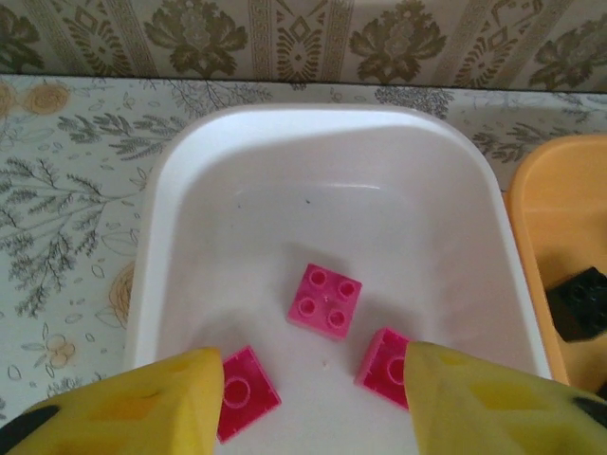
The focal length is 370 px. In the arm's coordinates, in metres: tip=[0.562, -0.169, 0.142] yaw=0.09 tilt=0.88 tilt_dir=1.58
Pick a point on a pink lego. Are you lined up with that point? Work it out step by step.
Pink lego: at (380, 374)
Spot straight below the gripper: (293, 380)
Gap right in the image ≈ 0.041 m
Gap up in the image ≈ 0.002 m
Image right, in the arm's axes = (cos(yaw), sin(yaw)) = (cos(0.09), sin(0.09)) = (0.996, 0.090)
Image up, in the arm's axes = (-sin(yaw), cos(yaw)) = (-0.090, 0.996)
Move = gap right · image right + gap up · image up = 0.041 · (0.996, 0.090) + 0.002 · (-0.090, 0.996) = (0.041, 0.006) m
New position = tip + move = (0.562, -0.169) + (0.041, 0.006) = (0.603, -0.163) m
Length of the move = √(0.041² + 0.006²) = 0.041 m
Lined up (within 0.02 m)? 0.041 ≥ 0.02, so no
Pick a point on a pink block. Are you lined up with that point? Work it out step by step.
Pink block: at (323, 307)
Spot straight below the gripper: (293, 380)
Gap right in the image ≈ 0.015 m
Gap up in the image ≈ 0.035 m
Image right, in the arm's axes = (cos(yaw), sin(yaw)) = (cos(0.09), sin(0.09)) = (0.996, 0.090)
Image up, in the arm's axes = (-sin(yaw), cos(yaw)) = (-0.090, 0.996)
Move = gap right · image right + gap up · image up = 0.015 · (0.996, 0.090) + 0.035 · (-0.090, 0.996) = (0.012, 0.036) m
New position = tip + move = (0.562, -0.169) + (0.012, 0.036) = (0.574, -0.133) m
Length of the move = √(0.012² + 0.036²) = 0.038 m
Lined up (within 0.02 m)? 0.038 ≥ 0.02, so no
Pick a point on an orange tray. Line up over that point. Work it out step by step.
Orange tray: at (557, 194)
Spot straight below the gripper: (293, 380)
Gap right in the image ≈ 0.162 m
Gap up in the image ≈ 0.105 m
Image right, in the arm's axes = (cos(yaw), sin(yaw)) = (cos(0.09), sin(0.09)) = (0.996, 0.090)
Image up, in the arm's axes = (-sin(yaw), cos(yaw)) = (-0.090, 0.996)
Move = gap right · image right + gap up · image up = 0.162 · (0.996, 0.090) + 0.105 · (-0.090, 0.996) = (0.152, 0.119) m
New position = tip + move = (0.562, -0.169) + (0.152, 0.119) = (0.714, -0.050) m
Length of the move = √(0.152² + 0.119²) = 0.193 m
Lined up before moving (within 0.02 m)? 0.193 ≥ 0.02, so no
